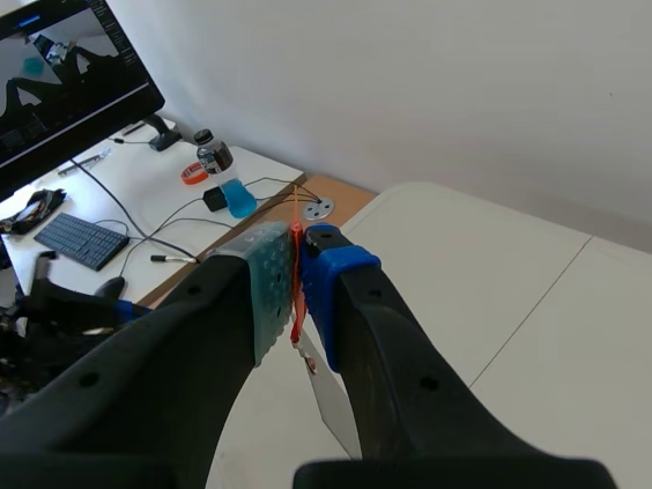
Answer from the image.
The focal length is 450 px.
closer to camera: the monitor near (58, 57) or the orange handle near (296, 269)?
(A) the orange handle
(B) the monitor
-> (A)
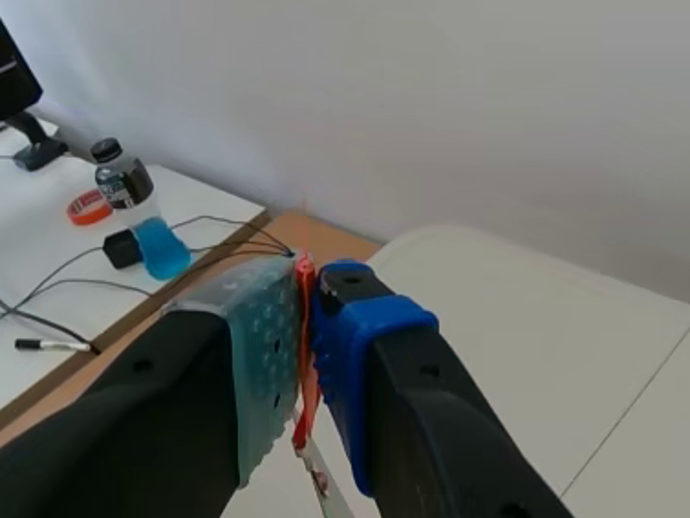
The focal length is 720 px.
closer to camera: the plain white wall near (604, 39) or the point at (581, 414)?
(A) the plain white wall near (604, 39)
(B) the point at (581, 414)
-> (B)
